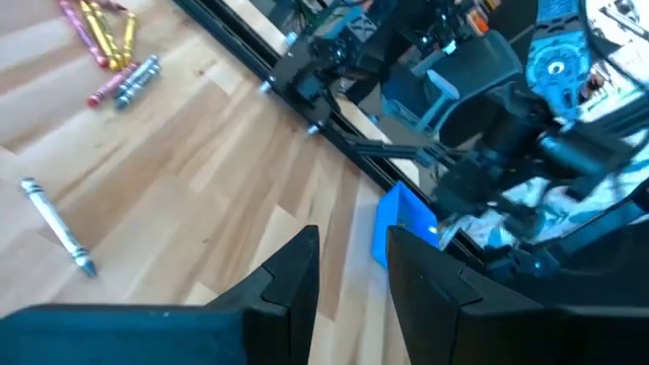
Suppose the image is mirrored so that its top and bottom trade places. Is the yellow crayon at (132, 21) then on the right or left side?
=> left
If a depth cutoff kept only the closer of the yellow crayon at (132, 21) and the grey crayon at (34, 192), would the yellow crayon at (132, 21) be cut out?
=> yes
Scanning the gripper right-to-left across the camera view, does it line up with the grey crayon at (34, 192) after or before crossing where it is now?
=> after
